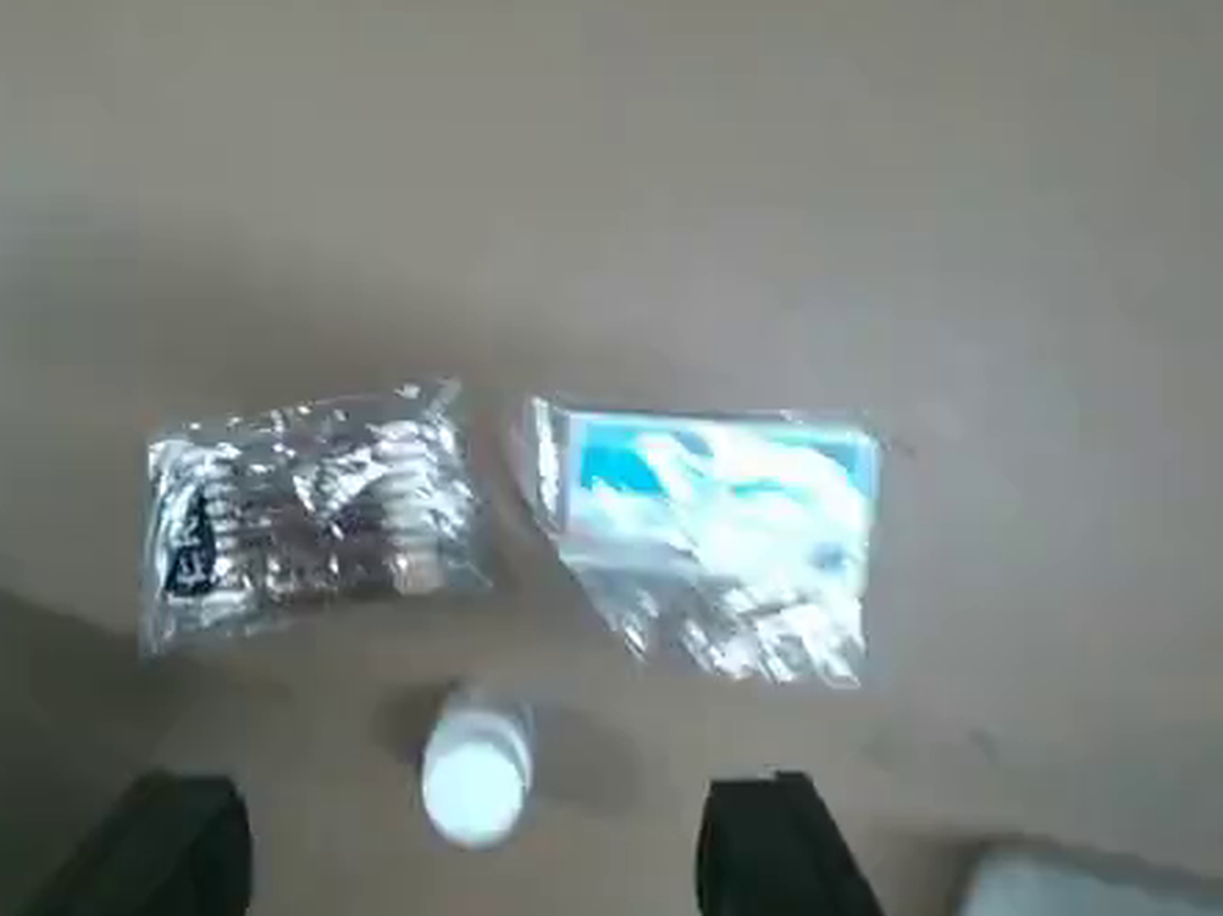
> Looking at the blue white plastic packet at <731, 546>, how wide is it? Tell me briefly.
roughly 10.8 cm
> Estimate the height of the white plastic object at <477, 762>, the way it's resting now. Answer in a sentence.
I'd say 5.8 cm.
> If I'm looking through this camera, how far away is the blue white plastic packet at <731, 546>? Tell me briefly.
Roughly 36.2 cm.
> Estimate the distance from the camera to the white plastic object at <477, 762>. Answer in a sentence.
Its depth is about 31.0 cm.
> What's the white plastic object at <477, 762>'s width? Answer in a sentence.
My estimate is 3.2 cm.
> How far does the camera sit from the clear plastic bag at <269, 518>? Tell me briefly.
Around 36.2 cm.
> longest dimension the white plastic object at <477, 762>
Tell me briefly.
around 4.6 cm
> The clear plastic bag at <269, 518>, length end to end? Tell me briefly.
Around 11.3 cm long.
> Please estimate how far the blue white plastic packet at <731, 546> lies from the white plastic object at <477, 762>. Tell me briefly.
About 11.4 cm, straight-line.
